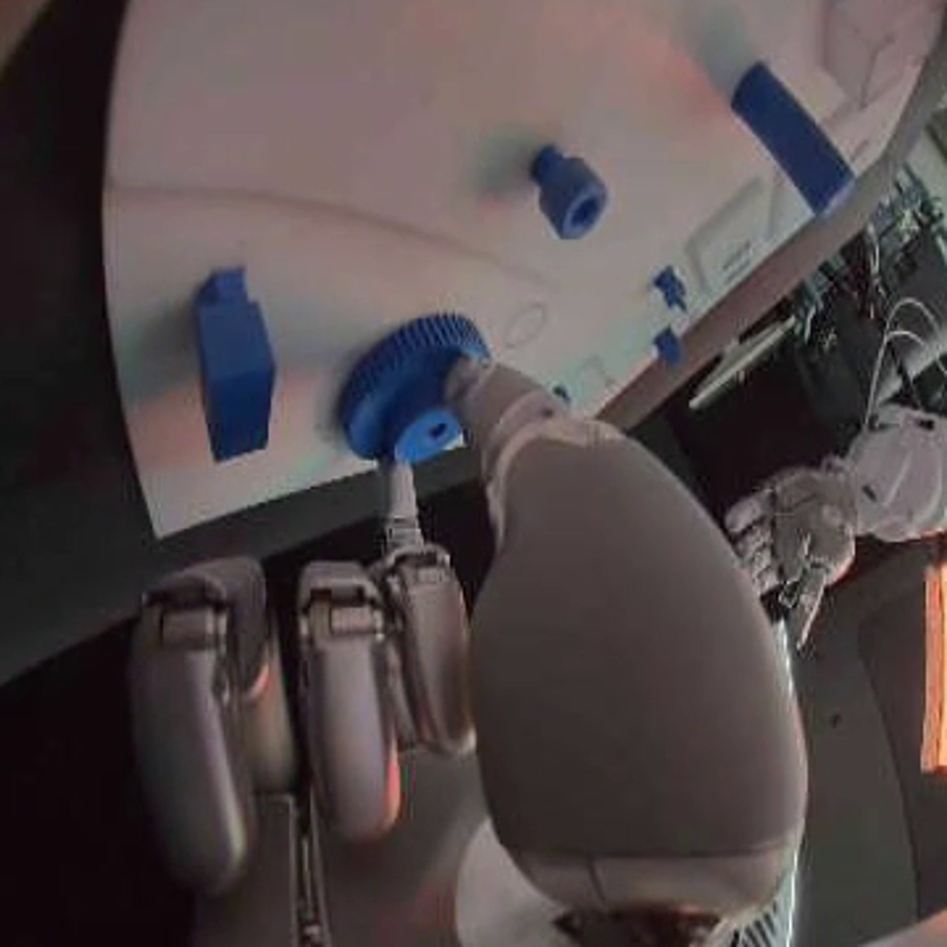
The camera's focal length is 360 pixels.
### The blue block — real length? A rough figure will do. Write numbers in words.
thirty-one millimetres

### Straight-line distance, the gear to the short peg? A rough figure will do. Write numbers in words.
seventy-six millimetres

